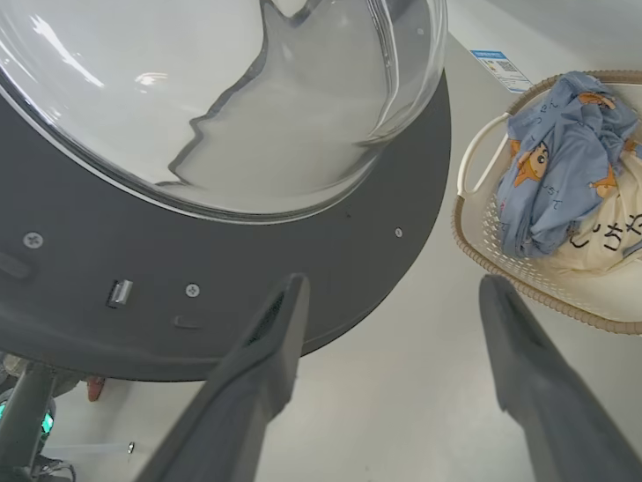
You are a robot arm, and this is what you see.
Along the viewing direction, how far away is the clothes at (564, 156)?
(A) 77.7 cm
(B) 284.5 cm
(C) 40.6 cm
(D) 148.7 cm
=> (C) 40.6 cm
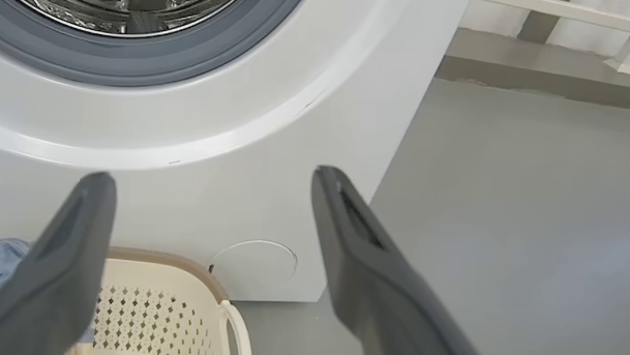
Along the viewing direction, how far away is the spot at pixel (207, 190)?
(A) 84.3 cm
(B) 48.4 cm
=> (B) 48.4 cm
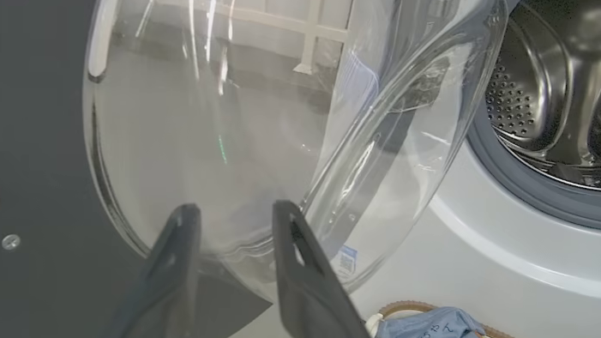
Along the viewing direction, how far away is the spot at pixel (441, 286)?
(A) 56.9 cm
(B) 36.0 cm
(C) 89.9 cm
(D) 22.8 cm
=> (A) 56.9 cm
